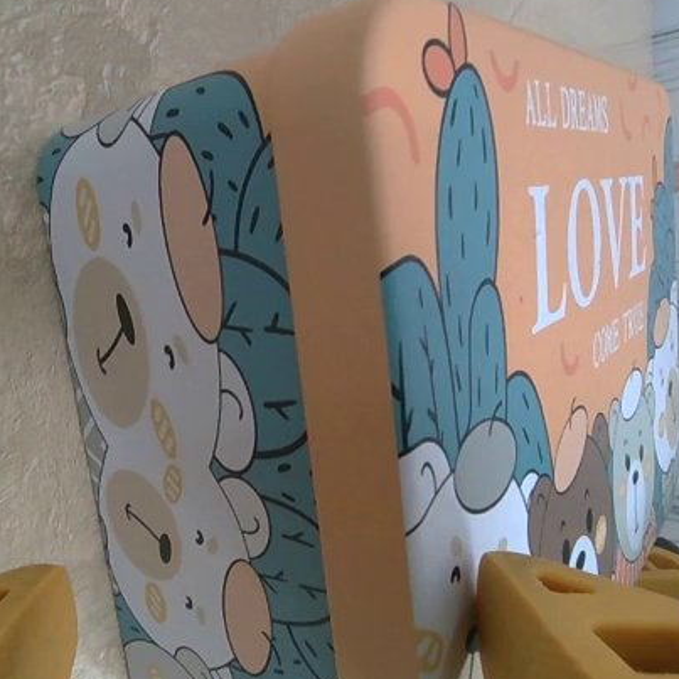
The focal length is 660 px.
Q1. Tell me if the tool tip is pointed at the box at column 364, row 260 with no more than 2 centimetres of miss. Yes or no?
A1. no

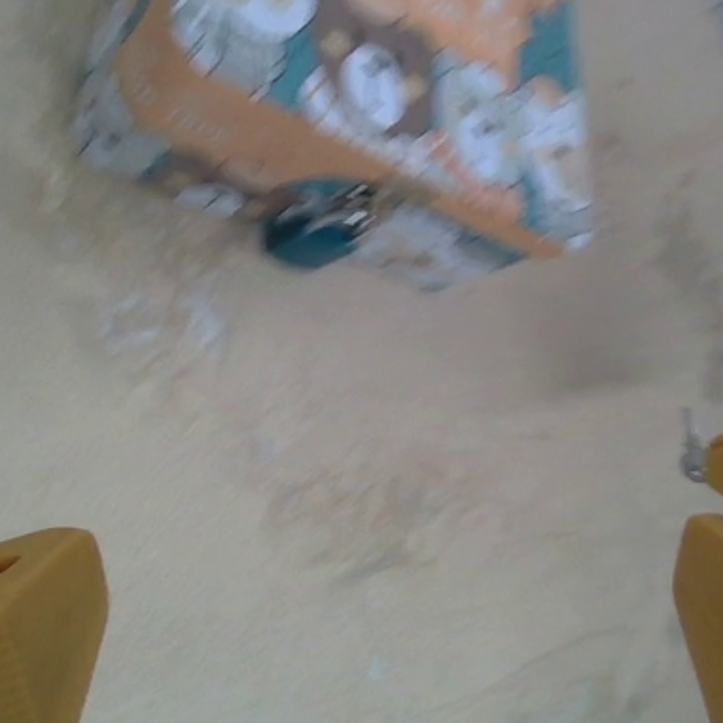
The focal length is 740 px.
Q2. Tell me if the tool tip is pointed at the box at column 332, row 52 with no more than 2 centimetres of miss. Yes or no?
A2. no

